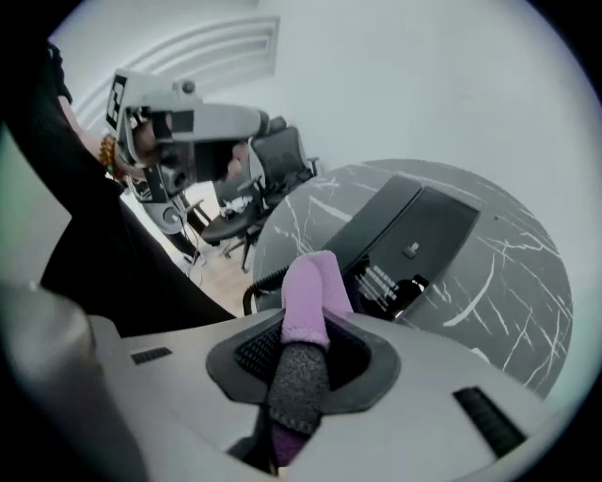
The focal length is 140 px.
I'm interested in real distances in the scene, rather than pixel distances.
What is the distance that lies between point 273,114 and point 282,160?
578 mm

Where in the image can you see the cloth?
(315, 288)

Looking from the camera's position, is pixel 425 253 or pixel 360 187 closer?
pixel 425 253

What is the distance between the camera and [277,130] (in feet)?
4.129

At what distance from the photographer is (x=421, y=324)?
12.0 cm

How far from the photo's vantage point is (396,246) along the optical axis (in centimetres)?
13.0

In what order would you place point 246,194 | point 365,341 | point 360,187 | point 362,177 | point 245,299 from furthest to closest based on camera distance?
point 246,194 → point 362,177 → point 360,187 → point 245,299 → point 365,341

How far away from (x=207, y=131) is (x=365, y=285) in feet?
0.626

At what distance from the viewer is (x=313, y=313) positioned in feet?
0.294

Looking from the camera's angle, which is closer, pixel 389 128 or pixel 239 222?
pixel 389 128

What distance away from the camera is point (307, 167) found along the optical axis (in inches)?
56.31

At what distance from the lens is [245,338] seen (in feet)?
0.202

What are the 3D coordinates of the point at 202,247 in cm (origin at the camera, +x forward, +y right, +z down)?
(167.7, -139.1, 10.5)

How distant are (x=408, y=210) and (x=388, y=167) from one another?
0.448 metres

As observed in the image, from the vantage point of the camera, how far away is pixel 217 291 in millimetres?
1140

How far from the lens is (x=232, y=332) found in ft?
0.209

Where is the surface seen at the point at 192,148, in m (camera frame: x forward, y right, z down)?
(0.108, -0.117, -0.094)

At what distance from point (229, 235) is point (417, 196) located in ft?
3.628

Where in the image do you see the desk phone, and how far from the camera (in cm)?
[414, 232], 12.3 cm
